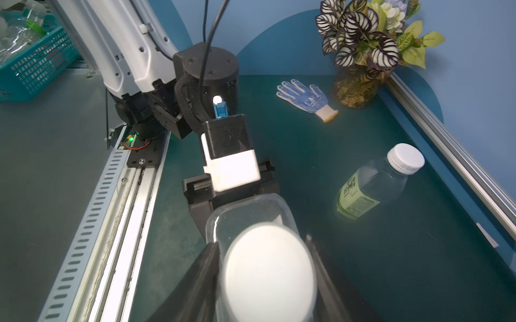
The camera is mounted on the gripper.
Right or left: which way would the slim bottle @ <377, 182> need to move to be horizontally centred in the frame? -> left
In the camera view, which horizontal direction from the white bottle cap @ <405, 159> is the gripper in? -> left
Is the gripper's fingertip position short of the white bottle cap @ <405, 159> after moving 30 centimetres forward? Yes or no? -> No.
If we drive the gripper forward 7.7 centimetres, do the fingertips go past the point where they'd be even with the slim bottle? Yes or no? -> No.
